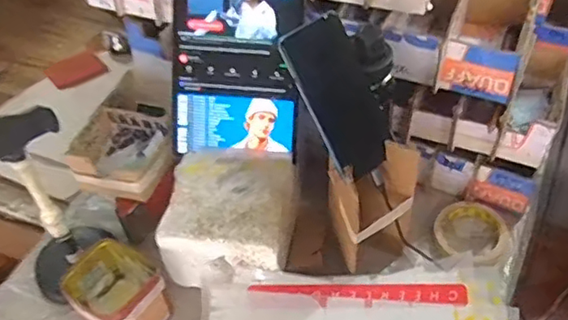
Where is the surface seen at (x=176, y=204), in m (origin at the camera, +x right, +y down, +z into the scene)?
(-0.125, 0.052, 0.699)

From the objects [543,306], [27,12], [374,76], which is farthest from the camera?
[543,306]

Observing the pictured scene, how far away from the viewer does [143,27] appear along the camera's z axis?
2.932 ft

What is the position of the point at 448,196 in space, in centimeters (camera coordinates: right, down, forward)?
(23.8, 5.2, 83.1)

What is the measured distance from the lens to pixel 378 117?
0.643m

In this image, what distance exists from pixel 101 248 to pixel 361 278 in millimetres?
313

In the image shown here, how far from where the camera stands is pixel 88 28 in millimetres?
1211

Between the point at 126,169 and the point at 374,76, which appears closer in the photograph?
the point at 374,76

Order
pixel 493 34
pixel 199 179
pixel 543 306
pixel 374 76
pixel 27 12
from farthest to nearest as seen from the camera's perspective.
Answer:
pixel 543 306
pixel 27 12
pixel 493 34
pixel 199 179
pixel 374 76

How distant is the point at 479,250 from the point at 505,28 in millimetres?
305

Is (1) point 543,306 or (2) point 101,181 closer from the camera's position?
(2) point 101,181

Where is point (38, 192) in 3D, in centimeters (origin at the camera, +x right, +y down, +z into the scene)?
(-26.7, 3.6, 66.8)

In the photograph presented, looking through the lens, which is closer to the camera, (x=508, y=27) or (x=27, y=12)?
(x=508, y=27)

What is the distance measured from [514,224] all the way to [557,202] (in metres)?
1.038

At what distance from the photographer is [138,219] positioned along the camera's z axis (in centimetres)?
80.3

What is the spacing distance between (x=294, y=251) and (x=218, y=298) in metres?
0.114

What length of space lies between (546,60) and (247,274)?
1.674ft

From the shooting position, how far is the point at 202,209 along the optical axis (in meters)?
0.692

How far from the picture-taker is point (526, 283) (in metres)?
1.491

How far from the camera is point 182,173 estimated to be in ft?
2.399

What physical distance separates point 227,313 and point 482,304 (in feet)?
1.007

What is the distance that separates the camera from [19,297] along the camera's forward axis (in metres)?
0.764

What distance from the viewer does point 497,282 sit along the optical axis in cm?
71.1
